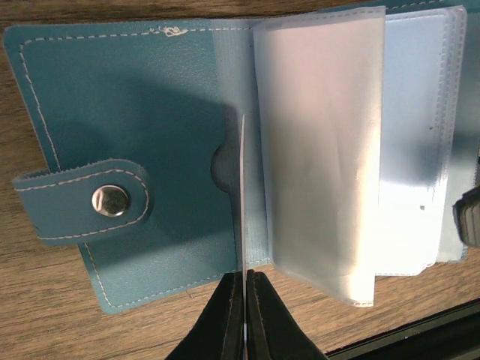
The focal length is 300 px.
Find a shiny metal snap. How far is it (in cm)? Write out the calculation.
Location: (110, 202)
Edge pixels: (93, 194), (128, 206)
Size in pixels = sqrt((128 - 93)**2 + (206 - 194)**2) = 37 px
True size ~ 1.0 cm
Depth = focal length * true size / size in pixels = 300 * 1.0 / 37 = 8.1 cm
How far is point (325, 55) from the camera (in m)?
0.087
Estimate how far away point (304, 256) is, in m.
0.108
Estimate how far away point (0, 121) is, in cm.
9.7
